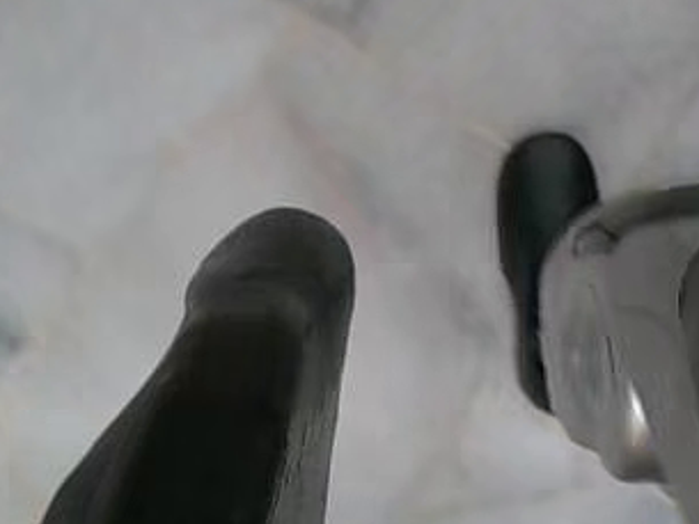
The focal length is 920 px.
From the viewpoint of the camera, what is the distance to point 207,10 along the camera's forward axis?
0.600 meters

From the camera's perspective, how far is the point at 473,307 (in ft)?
2.019

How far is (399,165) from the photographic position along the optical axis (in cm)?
60.5

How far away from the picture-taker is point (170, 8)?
60.3 cm

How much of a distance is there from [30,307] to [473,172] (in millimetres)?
313

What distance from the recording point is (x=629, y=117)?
58.7 centimetres

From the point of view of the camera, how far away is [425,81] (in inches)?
23.35

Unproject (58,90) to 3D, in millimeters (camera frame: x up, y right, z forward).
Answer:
(113, -189, 621)

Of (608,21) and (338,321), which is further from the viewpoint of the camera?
(608,21)

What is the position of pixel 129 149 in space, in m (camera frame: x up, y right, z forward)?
(0.074, -0.143, 0.622)

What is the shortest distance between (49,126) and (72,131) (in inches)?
0.61

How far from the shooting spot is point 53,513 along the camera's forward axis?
0.222 feet

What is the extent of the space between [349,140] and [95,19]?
0.182 m

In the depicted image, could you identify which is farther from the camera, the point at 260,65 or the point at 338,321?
the point at 260,65

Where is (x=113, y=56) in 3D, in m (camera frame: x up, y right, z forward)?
(0.135, -0.152, 0.613)

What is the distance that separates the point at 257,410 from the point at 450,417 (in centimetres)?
57.2

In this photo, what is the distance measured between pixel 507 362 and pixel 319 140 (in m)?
0.195

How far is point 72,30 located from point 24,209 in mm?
123

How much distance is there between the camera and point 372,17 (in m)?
0.589

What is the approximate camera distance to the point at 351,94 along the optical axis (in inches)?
23.57
